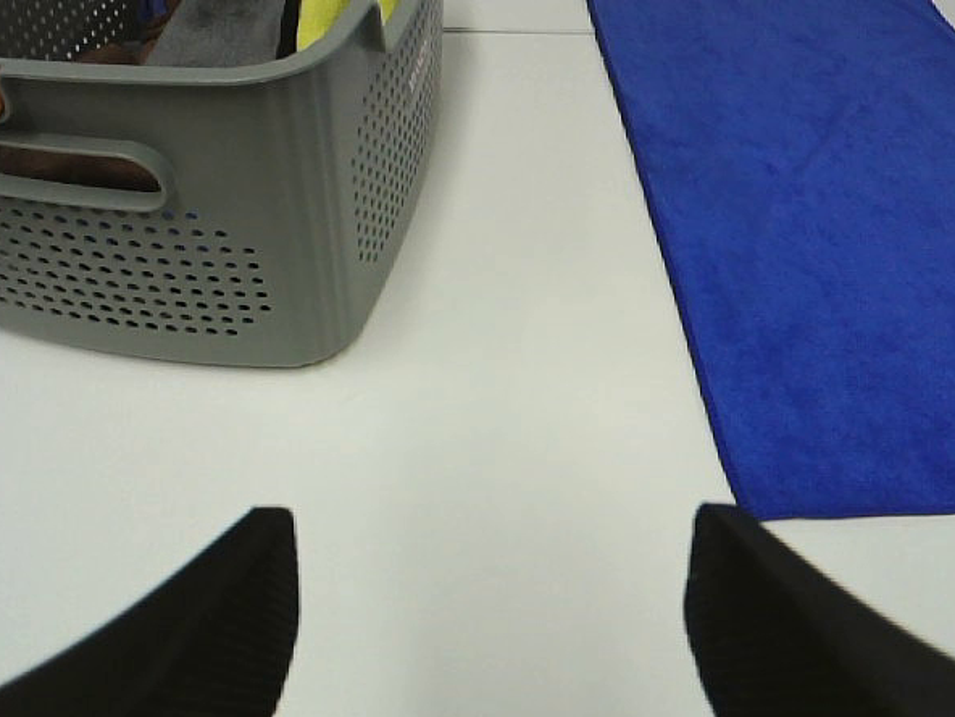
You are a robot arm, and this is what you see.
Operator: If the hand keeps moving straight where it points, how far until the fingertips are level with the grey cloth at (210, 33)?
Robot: 394 millimeters
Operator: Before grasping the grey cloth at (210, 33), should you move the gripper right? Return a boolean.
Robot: false
